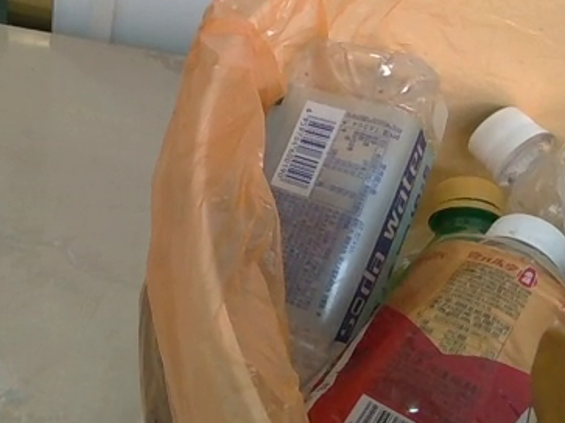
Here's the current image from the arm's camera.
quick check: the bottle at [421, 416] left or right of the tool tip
right
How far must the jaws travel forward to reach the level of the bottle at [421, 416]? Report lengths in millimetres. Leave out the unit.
38
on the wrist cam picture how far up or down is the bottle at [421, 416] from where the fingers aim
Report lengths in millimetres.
down: 59
